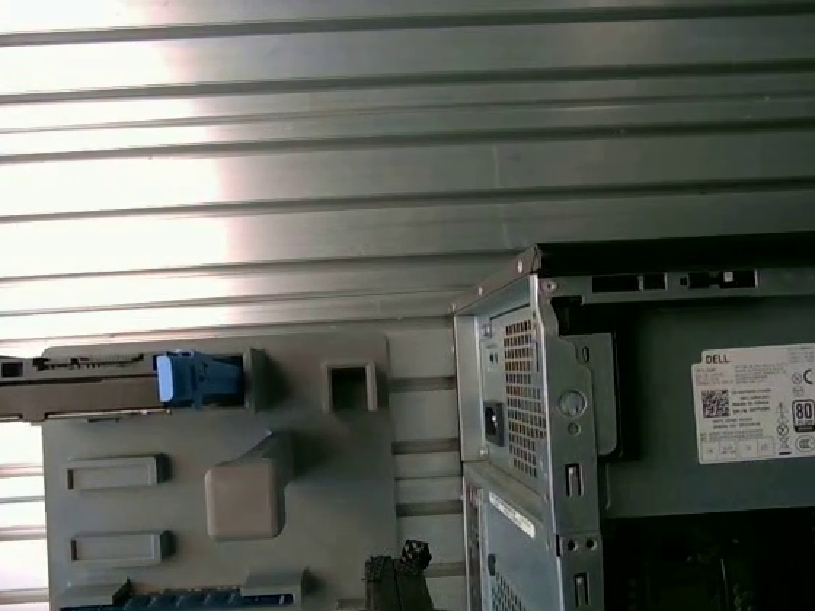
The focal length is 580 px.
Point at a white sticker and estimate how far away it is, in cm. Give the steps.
Location: (758, 396)
Edge pixels: (757, 348), (764, 458)
Span in the image = √((764 - 757)² + (458 - 348)²) = 110 px
True span ≈ 4.2 cm
Distance from the camera = focal length · true span / span in the image = 580 · 4.2 / 110 = 22.1 cm
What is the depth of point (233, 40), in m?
0.371
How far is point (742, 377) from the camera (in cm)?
21.4
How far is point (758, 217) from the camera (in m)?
0.375
